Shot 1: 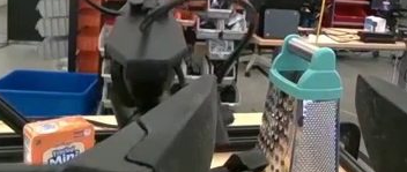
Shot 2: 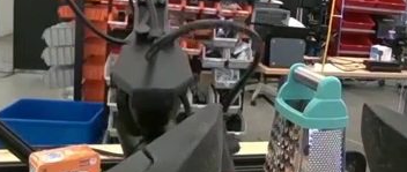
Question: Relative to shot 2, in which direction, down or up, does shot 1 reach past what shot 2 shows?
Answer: down

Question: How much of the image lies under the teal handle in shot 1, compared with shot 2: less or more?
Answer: more

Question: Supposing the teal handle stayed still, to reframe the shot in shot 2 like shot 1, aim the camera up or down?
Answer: down

